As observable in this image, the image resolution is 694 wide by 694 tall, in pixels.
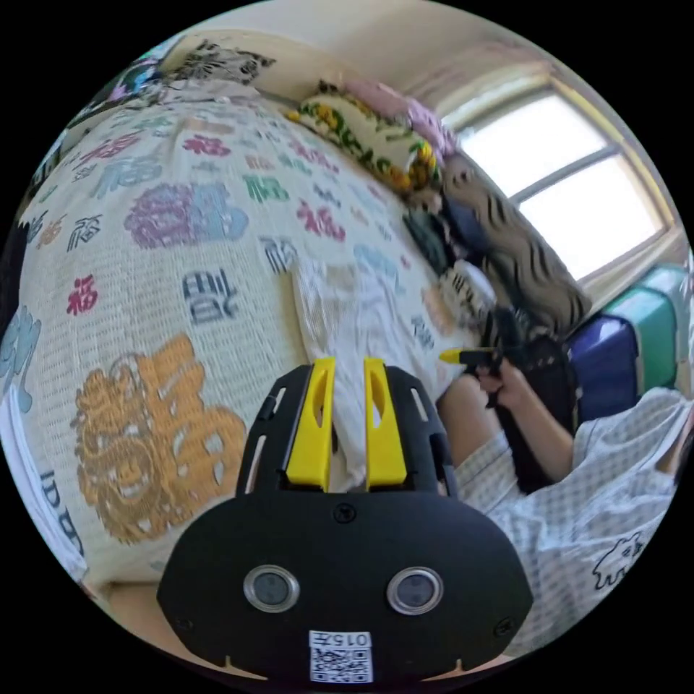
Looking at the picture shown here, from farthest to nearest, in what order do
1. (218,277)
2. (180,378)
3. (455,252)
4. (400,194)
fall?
1. (400,194)
2. (455,252)
3. (218,277)
4. (180,378)

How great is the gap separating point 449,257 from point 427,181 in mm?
793

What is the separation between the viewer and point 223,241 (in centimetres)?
23.8

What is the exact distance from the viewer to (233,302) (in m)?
0.23

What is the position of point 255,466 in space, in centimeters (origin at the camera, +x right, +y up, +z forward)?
(-3.4, -4.1, 6.3)

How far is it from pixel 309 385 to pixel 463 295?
2.527ft

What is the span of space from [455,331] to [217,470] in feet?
2.55

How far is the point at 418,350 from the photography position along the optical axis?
0.46 meters

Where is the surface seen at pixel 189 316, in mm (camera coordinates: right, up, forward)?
(-183, 44, 189)

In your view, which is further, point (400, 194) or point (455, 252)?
point (400, 194)

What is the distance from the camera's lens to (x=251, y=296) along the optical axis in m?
0.25

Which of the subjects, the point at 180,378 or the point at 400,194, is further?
the point at 400,194

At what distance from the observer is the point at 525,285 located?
31.60 inches

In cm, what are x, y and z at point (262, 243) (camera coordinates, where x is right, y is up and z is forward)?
(-13.9, 17.7, 28.1)

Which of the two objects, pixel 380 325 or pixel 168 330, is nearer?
pixel 168 330

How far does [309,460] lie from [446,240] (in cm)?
99.8

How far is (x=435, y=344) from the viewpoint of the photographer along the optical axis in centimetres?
53.7

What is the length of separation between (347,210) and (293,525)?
2.109 ft

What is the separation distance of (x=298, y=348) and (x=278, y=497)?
23.1 cm

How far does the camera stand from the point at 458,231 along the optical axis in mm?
690

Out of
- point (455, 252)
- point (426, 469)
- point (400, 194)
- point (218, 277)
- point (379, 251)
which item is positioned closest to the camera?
point (426, 469)

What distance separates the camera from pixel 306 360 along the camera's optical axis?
271mm

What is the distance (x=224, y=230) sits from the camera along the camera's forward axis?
9.61 inches
